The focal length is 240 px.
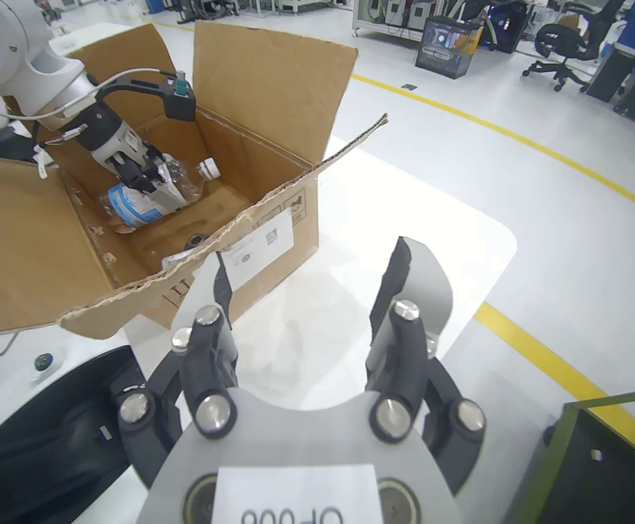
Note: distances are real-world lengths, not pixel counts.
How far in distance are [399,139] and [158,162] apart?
1.777 metres

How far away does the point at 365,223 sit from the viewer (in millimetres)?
440

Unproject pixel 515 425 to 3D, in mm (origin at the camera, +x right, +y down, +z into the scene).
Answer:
(722, 579, 746)

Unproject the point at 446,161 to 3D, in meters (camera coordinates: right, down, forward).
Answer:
(0.943, -0.637, 1.549)

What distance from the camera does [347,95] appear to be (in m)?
2.087

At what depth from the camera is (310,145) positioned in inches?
10.91

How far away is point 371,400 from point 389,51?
3742 millimetres

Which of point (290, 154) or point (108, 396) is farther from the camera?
point (108, 396)

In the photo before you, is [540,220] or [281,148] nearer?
[281,148]

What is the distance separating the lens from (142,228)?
421 millimetres

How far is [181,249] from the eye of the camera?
40.4 centimetres

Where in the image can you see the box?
[277, 85]

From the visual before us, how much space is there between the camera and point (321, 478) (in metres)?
0.048

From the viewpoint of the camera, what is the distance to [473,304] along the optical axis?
0.345 meters

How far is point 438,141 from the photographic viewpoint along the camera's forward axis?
167.7 centimetres

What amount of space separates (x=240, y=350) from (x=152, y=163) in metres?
0.276

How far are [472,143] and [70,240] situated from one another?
7.199 feet

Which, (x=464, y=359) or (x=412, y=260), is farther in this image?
(x=464, y=359)
